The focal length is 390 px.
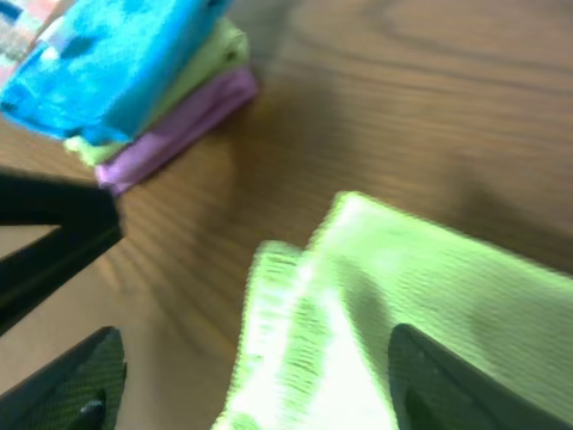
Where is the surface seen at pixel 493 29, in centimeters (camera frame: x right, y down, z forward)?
(11.0, -10.0, 21.6)

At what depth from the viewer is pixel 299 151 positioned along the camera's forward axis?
247 millimetres

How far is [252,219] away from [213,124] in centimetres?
9.4

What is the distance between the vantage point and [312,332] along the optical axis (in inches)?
5.40

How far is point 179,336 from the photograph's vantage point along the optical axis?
0.235 metres

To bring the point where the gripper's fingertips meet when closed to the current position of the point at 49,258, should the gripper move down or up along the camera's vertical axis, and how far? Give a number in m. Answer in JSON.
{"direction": "up", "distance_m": 0.020}

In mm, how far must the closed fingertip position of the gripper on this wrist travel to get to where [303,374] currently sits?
47

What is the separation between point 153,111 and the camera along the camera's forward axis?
26.4 cm

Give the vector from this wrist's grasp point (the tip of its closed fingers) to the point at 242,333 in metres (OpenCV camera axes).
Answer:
(-0.016, 0.032, 0.121)

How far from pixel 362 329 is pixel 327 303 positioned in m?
0.014

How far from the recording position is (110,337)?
0.277 feet

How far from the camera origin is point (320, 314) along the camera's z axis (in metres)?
0.138

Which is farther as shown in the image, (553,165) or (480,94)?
(480,94)

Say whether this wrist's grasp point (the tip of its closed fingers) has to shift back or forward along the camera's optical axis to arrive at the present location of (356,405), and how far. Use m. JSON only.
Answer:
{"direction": "forward", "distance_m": 0.032}

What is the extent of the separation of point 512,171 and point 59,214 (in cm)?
19.0

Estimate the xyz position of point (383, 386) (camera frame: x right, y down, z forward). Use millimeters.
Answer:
(30, 54, 125)

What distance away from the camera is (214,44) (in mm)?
270

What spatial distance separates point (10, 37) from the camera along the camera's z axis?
0.761 meters

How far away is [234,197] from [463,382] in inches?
8.04

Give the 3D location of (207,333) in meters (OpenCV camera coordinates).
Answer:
(-0.047, 0.070, 0.226)

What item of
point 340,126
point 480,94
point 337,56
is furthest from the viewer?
point 337,56

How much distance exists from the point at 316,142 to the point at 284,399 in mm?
155

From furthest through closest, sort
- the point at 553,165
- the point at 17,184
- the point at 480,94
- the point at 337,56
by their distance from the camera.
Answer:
the point at 337,56, the point at 480,94, the point at 553,165, the point at 17,184

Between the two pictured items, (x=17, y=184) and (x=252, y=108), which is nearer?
(x=17, y=184)

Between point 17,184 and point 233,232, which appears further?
point 233,232

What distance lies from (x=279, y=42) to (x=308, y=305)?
22.8 cm

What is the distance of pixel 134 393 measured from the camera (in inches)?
9.19
